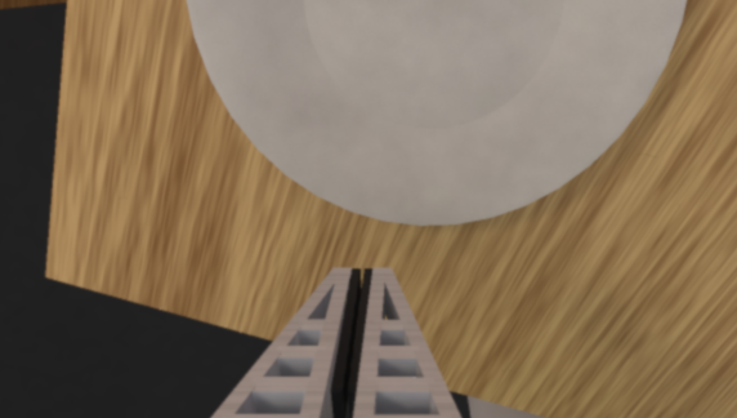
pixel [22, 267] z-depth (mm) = 1314
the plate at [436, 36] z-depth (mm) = 224
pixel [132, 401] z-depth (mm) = 1517
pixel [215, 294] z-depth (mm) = 304
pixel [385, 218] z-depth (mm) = 245
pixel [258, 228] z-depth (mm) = 281
